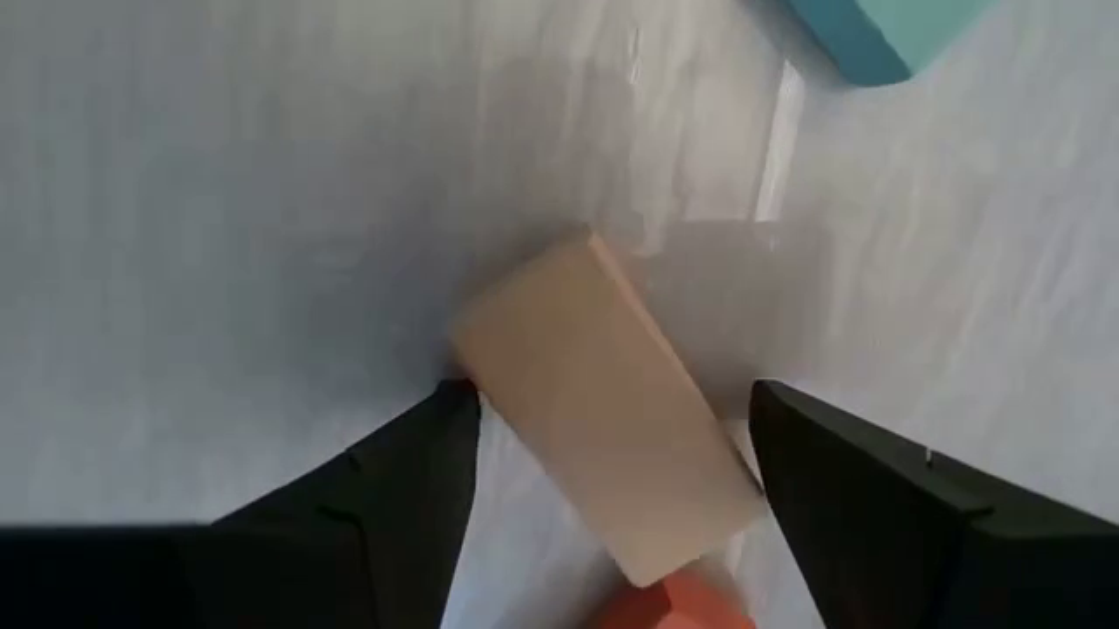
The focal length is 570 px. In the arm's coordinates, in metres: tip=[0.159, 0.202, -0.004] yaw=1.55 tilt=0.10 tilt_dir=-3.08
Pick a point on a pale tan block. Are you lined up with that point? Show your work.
Pale tan block: pixel (602, 420)
Going straight down, the gripper lands at: (617, 410)
Gap right in the picture ~ -0.003 m
Gap up in the picture ~ 0.002 m
Picture right, in the arm's axes = (cos(yaw), sin(yaw)) = (cos(1.55), sin(1.55)) = (0.021, 1.000)
Picture up, in the arm's axes = (-sin(yaw), cos(yaw)) = (-1.000, 0.021)
Move = gap right * picture right + gap up * picture up = -0.003 * (0.021, 1.000) + 0.002 * (-1.000, 0.021) = (-0.002, -0.003) m
New position = tip + move = (0.159, 0.202) + (-0.002, -0.003) = (0.157, 0.199) m
Distance to move = sqrt((-0.002)**2 + (-0.003)**2) = 0.004 m
Lined up (within 0.02 m)? 0.004 < 0.02, so yes
